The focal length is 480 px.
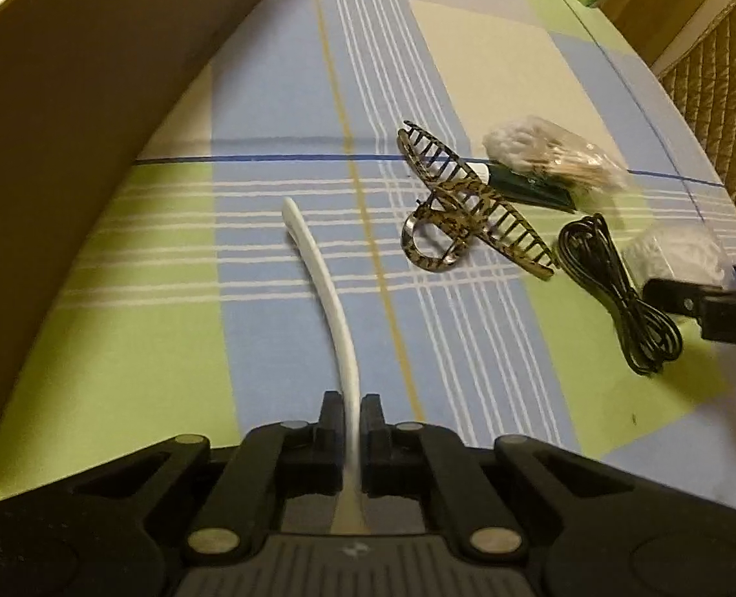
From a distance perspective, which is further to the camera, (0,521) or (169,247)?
(169,247)

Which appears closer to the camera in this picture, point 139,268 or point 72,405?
point 72,405

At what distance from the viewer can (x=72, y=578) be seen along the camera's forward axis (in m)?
0.045

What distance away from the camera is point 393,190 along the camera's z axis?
239mm

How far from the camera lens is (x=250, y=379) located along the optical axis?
177 millimetres

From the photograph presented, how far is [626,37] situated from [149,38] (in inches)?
37.56

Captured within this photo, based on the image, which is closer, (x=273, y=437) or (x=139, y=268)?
(x=273, y=437)

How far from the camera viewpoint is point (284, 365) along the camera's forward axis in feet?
0.603

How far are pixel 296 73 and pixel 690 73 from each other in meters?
0.858

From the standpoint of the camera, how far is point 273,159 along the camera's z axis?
0.227m

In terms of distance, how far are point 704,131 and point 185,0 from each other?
0.914 m

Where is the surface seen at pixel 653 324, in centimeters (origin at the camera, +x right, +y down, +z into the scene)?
(15.7, 1.5, 23.2)

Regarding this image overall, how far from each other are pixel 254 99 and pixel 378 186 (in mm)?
84

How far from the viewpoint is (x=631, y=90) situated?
388 millimetres

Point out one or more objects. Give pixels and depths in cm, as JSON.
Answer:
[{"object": "brown cardboard box", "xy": [42, 166], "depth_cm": 12.3}, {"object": "white curved stick", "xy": [326, 289], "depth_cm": 19.5}]

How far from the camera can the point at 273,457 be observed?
0.287 ft

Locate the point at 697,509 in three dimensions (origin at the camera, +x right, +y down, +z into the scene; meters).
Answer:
(0.053, 0.034, 0.058)

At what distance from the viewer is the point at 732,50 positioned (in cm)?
60.4
